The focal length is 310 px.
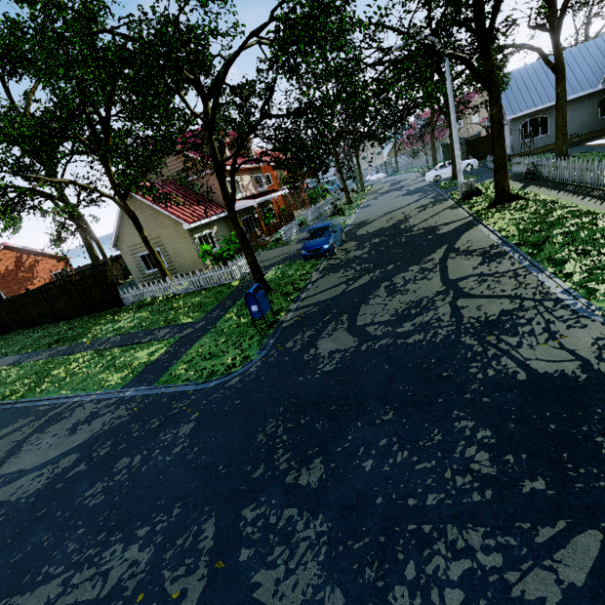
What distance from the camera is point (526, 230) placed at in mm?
9980

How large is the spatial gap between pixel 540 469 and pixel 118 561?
17.3 ft

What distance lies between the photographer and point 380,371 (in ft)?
19.6

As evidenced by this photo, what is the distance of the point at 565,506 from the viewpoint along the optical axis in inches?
122

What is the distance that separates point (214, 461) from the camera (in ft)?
16.9

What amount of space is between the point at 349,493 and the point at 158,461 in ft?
11.8

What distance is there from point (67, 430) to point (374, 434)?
24.5 ft

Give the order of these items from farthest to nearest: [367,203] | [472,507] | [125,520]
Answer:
[367,203]
[125,520]
[472,507]

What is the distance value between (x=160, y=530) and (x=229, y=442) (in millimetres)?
1519

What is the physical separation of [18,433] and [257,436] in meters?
7.42

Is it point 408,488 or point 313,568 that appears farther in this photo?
point 408,488

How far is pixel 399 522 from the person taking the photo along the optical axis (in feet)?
11.2

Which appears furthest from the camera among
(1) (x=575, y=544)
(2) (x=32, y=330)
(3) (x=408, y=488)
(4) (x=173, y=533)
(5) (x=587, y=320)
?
(2) (x=32, y=330)

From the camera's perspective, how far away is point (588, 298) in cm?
611

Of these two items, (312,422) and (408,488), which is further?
(312,422)

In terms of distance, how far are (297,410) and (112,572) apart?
3224mm

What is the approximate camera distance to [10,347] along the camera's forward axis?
1838 cm

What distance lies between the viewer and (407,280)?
9.74 metres

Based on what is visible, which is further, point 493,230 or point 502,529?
point 493,230

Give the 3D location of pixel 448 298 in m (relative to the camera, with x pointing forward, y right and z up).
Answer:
(7.87, 3.68, 0.11)

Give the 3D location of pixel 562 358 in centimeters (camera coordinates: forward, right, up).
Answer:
(488, 407, -88)

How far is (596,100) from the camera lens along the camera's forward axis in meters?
23.0

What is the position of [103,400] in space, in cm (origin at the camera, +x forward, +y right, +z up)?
(851, -542, -268)
